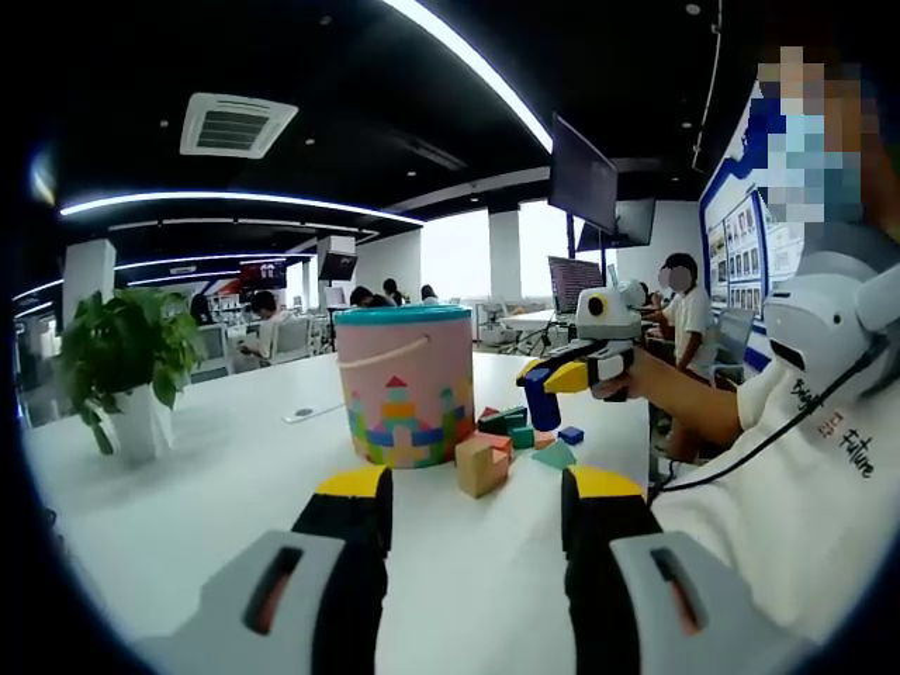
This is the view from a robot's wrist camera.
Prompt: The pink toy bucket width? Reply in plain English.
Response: Just about 17.2 cm.

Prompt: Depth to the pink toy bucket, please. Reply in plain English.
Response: Close to 33.5 cm.

